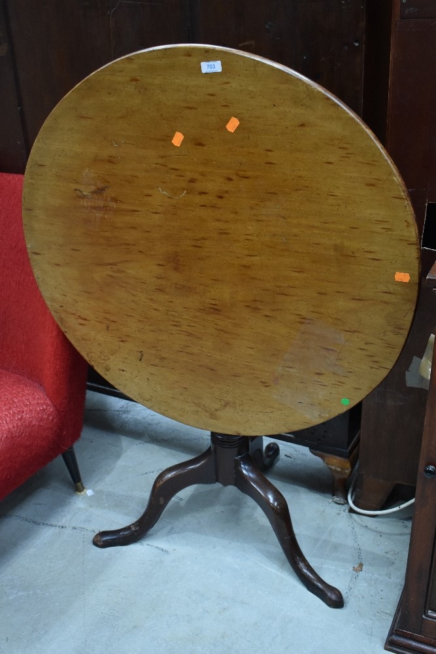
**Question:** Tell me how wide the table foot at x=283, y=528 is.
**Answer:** 0.04 metres

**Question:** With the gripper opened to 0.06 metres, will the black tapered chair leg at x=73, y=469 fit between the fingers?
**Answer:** yes

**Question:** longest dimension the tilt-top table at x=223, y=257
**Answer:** 1.13 metres

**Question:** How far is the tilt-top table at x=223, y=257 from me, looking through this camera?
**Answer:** 2.08 metres

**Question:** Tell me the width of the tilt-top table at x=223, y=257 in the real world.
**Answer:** 0.72 metres

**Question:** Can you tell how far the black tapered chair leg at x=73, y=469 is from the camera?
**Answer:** 2.65 metres

